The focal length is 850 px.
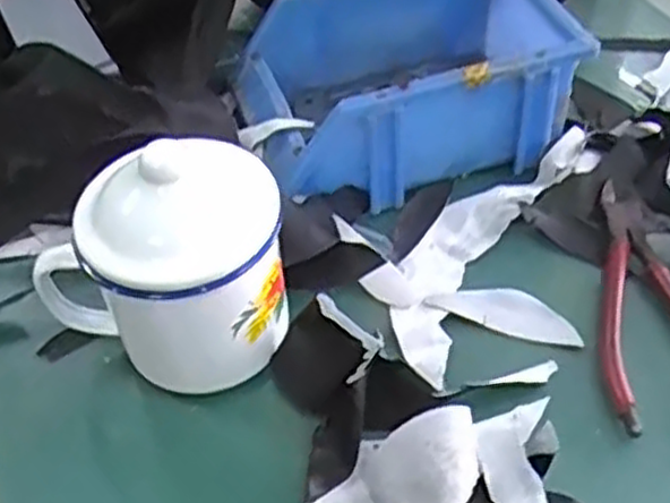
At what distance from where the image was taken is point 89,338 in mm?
425

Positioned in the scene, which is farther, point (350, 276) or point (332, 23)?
point (332, 23)

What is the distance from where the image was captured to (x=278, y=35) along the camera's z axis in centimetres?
50.7

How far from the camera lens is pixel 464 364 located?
392 millimetres

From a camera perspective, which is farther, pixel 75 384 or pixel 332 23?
pixel 332 23

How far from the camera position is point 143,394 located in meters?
0.403

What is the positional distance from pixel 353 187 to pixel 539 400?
155 mm

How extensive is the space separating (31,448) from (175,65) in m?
0.230

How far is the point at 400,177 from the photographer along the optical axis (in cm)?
46.2

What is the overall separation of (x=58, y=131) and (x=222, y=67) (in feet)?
0.506

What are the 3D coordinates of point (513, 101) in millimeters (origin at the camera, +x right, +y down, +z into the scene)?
(95, -80, 451)

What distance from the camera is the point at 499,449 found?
340 mm

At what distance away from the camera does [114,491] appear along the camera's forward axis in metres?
0.365

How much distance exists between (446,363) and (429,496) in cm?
8.6

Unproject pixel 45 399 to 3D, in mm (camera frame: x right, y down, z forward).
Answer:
(-135, 69, 399)

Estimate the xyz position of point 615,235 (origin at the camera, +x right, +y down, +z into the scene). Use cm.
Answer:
(14.5, -0.8, 43.5)

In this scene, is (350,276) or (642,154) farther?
(642,154)

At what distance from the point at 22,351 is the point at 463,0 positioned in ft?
1.092

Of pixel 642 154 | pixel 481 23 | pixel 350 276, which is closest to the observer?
pixel 350 276

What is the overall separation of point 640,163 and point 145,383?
29.2 cm

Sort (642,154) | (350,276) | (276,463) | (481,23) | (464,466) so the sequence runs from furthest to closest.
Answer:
(481,23), (642,154), (350,276), (276,463), (464,466)

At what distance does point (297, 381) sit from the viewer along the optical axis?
0.391 metres

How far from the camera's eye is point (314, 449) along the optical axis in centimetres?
36.8
